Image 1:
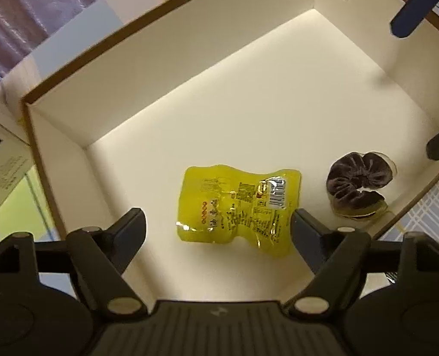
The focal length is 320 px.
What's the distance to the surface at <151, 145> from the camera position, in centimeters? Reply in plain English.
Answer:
Depth: 33.1 cm.
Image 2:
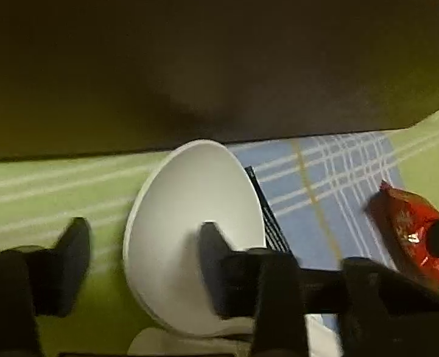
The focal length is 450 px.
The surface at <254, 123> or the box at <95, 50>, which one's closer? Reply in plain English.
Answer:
I'd say the box at <95, 50>.
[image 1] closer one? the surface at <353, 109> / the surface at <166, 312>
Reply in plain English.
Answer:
The nearer one is the surface at <166, 312>.
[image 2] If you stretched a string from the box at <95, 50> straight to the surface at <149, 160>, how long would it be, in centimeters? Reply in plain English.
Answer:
About 9.2 cm.
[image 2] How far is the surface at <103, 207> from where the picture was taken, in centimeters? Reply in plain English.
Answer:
Depth: 17.3 cm.
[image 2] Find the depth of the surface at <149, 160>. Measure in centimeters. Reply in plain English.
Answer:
That's 19.0 cm.
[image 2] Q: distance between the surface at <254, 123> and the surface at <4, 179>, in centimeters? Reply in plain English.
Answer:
Just about 10.3 cm.
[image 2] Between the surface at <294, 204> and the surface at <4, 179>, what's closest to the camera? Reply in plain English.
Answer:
It looks like the surface at <4, 179> is nearer.
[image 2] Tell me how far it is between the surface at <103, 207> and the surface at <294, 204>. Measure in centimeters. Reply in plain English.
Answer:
My estimate is 9.4 cm.
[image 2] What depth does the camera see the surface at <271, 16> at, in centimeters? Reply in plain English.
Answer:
Around 10.8 cm.
